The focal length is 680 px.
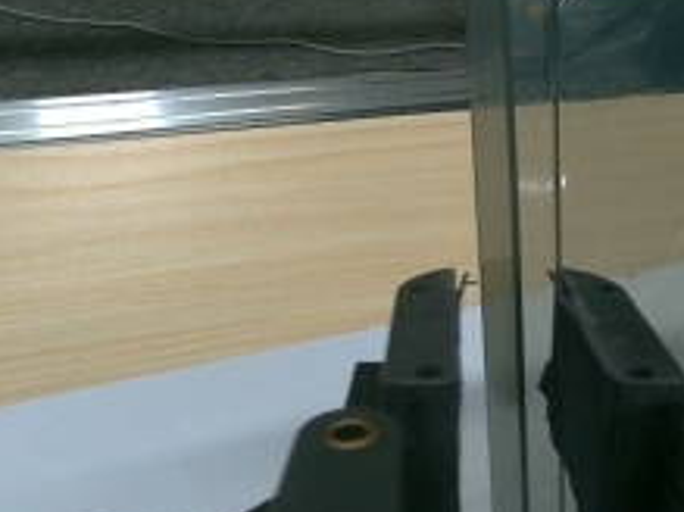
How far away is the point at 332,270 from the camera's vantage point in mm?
230

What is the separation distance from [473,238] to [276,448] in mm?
111

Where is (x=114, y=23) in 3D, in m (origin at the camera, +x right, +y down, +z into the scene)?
(-0.382, -0.398, 1.252)

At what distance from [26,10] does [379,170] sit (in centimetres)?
116.9

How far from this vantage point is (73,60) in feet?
3.893

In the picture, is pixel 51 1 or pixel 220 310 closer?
pixel 220 310

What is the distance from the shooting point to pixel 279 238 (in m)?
0.235

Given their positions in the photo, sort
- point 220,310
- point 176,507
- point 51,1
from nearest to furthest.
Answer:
point 176,507 < point 220,310 < point 51,1

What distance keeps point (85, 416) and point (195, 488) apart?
0.032 m

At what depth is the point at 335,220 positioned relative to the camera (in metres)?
0.243

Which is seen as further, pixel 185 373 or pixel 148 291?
pixel 148 291

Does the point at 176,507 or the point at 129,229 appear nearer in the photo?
the point at 176,507

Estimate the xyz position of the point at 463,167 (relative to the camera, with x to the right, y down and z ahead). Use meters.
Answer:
(0.049, -0.035, 0.266)

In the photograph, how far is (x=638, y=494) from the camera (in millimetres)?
73

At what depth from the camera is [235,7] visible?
1.338 meters

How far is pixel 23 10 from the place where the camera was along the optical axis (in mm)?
1230

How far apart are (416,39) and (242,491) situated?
1.328 m

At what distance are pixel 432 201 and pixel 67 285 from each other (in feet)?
0.407

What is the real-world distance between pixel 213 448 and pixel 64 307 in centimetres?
7.1

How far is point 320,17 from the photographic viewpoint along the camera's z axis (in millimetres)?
1365

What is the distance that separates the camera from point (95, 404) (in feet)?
0.570

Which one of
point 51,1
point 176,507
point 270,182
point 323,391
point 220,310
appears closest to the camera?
point 176,507

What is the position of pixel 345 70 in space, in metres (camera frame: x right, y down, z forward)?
(0.011, -0.346, 1.294)
